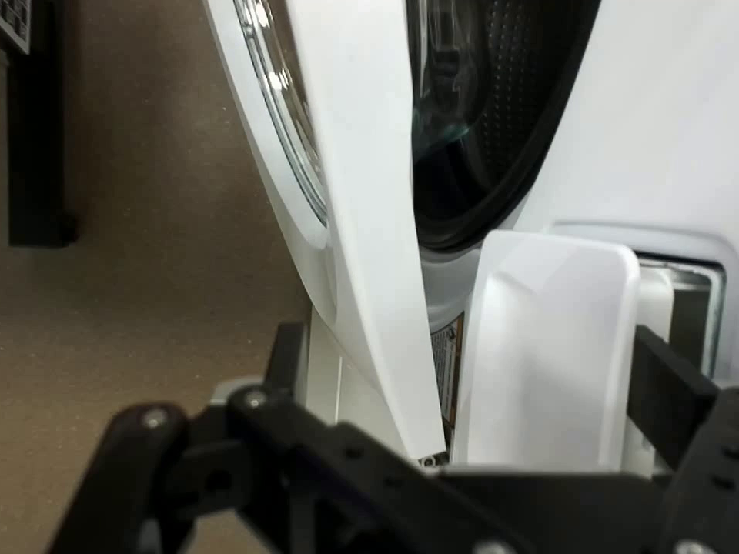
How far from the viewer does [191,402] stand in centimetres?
92.7

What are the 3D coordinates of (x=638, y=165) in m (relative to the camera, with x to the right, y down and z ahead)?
(0.088, -0.037, 0.189)

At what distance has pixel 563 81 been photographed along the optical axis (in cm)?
25.4

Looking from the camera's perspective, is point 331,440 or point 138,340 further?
point 138,340

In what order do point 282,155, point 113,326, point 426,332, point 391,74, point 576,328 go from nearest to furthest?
point 576,328, point 391,74, point 426,332, point 282,155, point 113,326

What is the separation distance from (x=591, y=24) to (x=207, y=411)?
0.204 meters

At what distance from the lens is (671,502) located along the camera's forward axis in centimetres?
8.0

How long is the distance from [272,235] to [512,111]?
1.910 ft

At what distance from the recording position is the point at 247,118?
549 mm

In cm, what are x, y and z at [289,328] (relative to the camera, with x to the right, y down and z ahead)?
(-2.1, 1.4, 14.7)

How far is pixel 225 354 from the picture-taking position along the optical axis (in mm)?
929

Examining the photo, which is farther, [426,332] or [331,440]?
[426,332]

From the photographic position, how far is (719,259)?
0.158 meters

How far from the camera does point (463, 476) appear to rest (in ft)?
0.313

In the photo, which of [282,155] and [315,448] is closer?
[315,448]

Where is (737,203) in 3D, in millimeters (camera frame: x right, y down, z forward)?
(97, -19, 153)

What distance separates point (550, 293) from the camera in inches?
7.35

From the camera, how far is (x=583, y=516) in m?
0.087

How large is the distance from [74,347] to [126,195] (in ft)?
0.830

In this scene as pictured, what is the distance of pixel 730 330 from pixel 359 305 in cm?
14.0

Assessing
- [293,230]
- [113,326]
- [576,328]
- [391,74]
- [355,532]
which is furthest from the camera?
[113,326]

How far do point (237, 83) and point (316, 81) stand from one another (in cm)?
38.4
